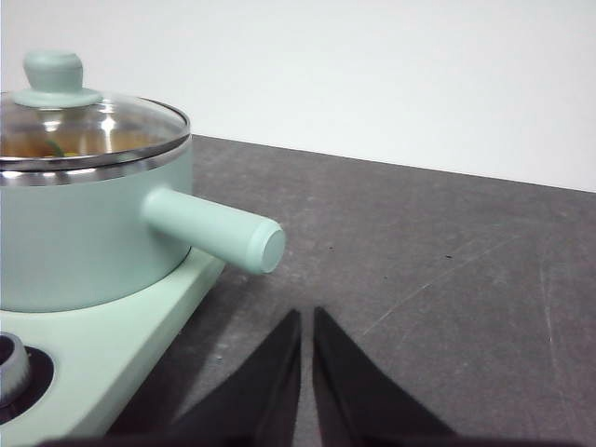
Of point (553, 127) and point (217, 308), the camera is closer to point (217, 308).
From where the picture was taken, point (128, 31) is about 0.724 meters away.
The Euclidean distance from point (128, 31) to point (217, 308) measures 0.596 meters.
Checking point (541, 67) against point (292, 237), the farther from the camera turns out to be point (541, 67).
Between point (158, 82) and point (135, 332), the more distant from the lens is point (158, 82).
